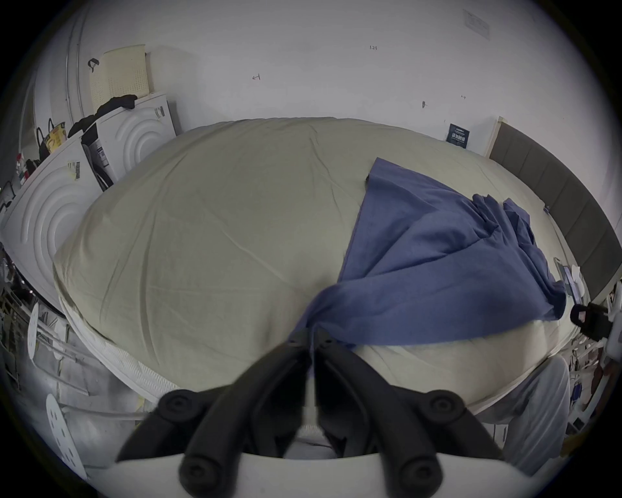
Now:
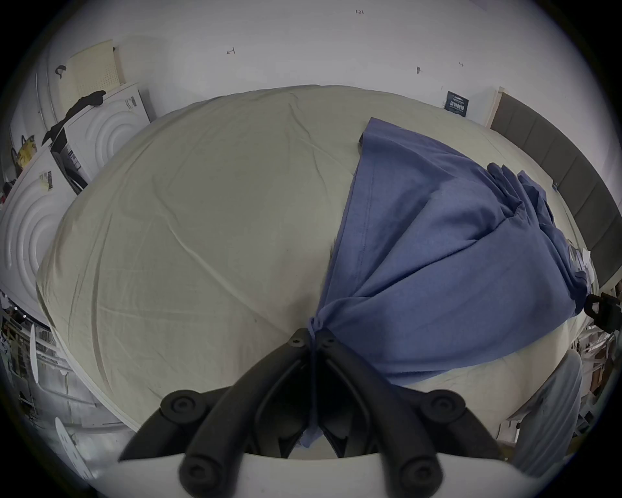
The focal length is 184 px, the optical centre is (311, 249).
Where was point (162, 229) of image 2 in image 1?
[216, 231]
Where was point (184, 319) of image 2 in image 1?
[241, 291]
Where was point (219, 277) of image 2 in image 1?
[268, 265]
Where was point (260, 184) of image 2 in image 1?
[294, 207]
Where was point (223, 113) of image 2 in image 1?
[253, 140]
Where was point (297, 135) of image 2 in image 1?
[318, 170]
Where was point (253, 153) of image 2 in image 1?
[285, 182]
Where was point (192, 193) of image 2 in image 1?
[239, 207]
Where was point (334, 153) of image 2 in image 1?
[346, 188]
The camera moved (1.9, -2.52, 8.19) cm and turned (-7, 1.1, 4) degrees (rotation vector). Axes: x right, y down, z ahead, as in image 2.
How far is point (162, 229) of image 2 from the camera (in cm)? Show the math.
Match in image 1: (216, 231)
Lens distortion: too large to triangulate
Estimated depth ≈ 16.5 cm
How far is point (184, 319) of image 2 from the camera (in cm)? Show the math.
Match in image 1: (241, 291)
Lens distortion: too large to triangulate
Estimated depth ≈ 11.4 cm
